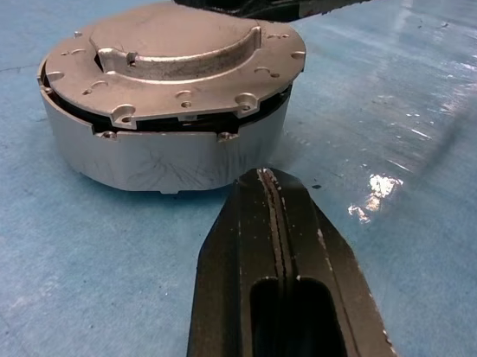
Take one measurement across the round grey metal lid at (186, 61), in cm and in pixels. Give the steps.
Physical size: about 9.3 cm
Endpoints: (47, 76), (305, 49)
Size in pixels = sqrt((305 - 47)^2 + (76 - 49)^2) = 259 px
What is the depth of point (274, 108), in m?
0.120
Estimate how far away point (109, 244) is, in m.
0.107
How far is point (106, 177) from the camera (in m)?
0.112
